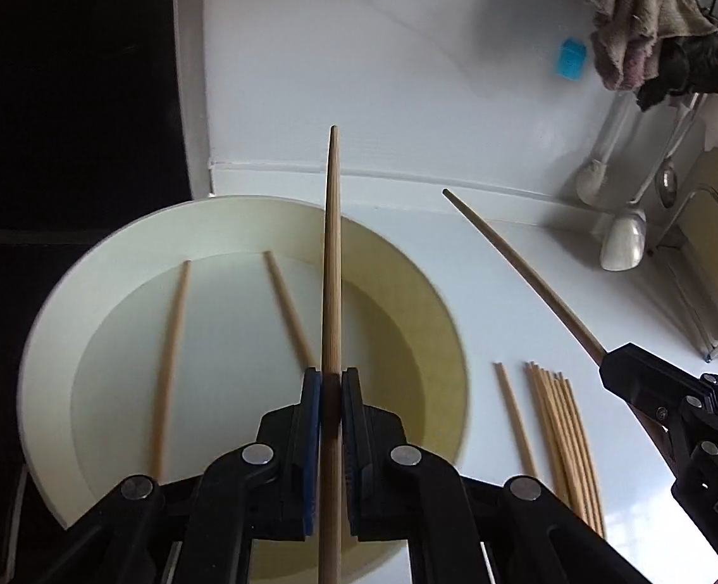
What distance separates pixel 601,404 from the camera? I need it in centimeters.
31.7 cm or so.
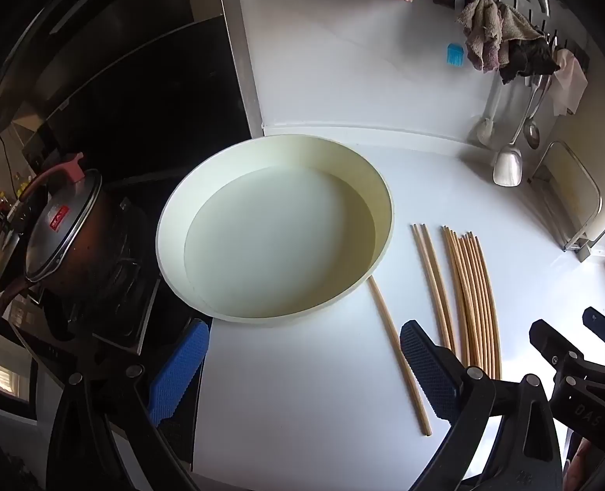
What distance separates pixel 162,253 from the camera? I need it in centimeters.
24.0 cm or so.
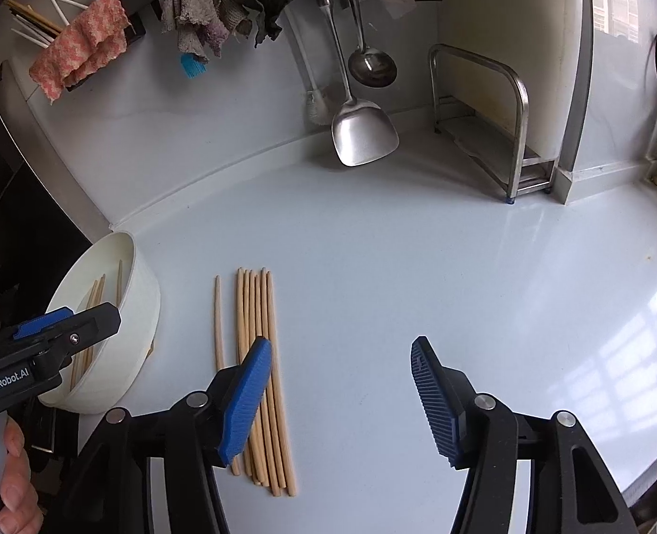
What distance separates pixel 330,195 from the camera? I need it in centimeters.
39.4 cm or so.
